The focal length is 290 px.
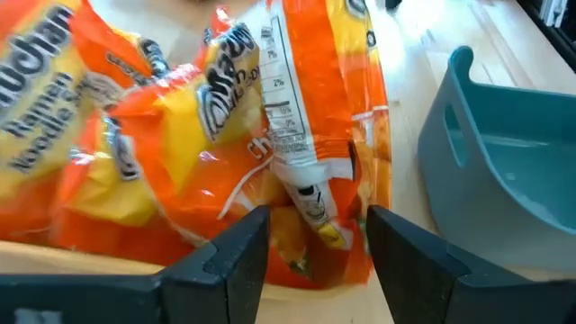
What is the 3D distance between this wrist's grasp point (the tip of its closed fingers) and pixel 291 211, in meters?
0.013

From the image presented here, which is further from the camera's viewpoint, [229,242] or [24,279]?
[229,242]

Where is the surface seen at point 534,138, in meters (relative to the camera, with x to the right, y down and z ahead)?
(0.225, -0.025, 0.266)

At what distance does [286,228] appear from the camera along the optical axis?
0.117m

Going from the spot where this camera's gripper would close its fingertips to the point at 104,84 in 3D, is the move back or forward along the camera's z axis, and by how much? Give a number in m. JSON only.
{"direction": "forward", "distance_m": 0.041}

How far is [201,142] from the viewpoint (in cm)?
11.3

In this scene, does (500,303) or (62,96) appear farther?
(62,96)

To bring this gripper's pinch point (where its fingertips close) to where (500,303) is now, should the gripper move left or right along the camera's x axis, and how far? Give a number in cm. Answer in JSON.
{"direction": "right", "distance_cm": 2.4}

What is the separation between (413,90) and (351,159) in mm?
245

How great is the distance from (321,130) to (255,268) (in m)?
0.048

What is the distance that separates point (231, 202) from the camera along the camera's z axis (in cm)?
11.2

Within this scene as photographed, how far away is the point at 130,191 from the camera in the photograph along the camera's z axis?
0.355 ft

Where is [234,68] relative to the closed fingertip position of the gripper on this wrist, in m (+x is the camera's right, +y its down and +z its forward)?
(-0.033, -0.058, 0.009)

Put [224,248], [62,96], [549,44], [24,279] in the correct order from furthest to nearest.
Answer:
1. [549,44]
2. [62,96]
3. [224,248]
4. [24,279]

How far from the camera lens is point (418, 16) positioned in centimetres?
40.3

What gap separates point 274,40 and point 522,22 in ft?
1.657

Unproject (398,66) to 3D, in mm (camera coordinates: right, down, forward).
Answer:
(122, -112, 328)

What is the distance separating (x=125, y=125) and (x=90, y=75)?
0.064 meters

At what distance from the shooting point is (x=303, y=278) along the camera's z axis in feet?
0.387

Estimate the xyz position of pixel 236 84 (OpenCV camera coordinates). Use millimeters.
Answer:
(-22, -33, 119)

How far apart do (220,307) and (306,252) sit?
67mm

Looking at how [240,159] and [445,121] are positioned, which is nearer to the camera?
[240,159]

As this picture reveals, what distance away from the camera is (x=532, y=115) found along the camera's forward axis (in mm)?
248

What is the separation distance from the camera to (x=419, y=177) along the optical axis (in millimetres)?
238

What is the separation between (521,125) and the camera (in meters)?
0.256

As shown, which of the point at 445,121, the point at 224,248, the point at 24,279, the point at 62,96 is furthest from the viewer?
the point at 445,121

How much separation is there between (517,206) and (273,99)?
128 mm
